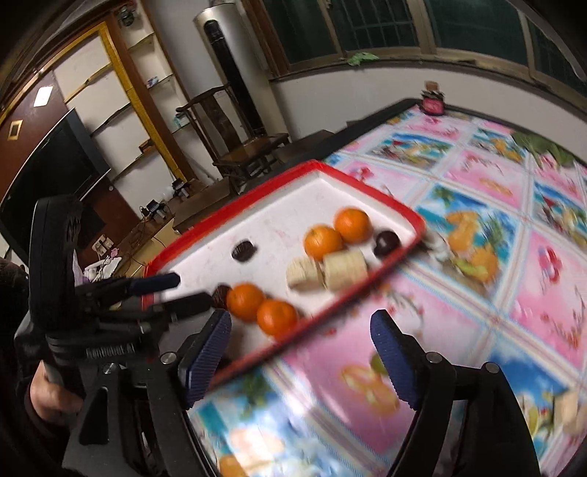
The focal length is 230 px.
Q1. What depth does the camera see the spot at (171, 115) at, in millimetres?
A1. 1411 millimetres

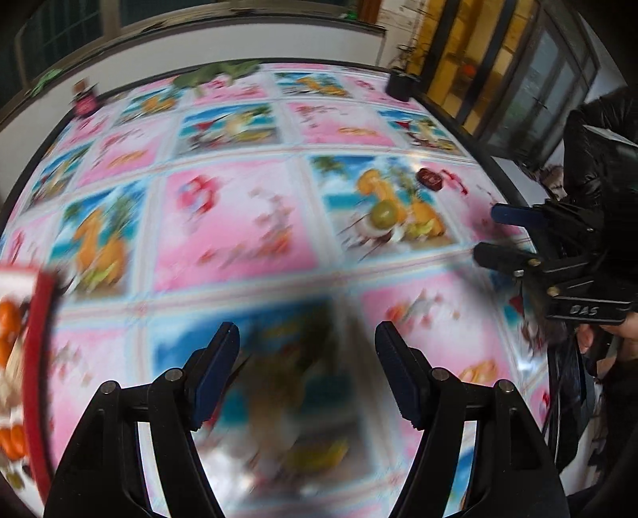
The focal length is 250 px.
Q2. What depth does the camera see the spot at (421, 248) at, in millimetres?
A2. 200 millimetres

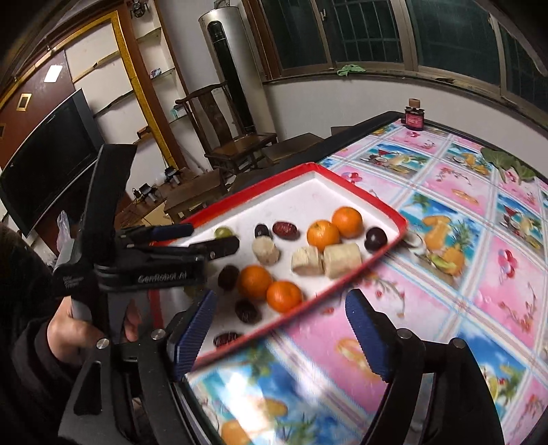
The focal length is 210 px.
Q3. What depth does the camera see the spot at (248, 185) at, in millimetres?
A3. 397 millimetres

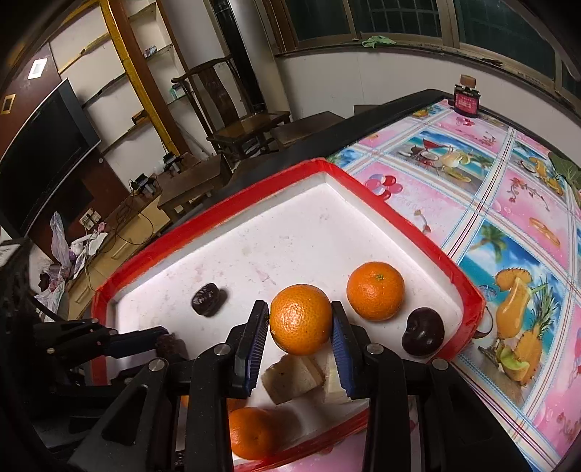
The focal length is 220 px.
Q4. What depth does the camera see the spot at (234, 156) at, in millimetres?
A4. 1227 millimetres

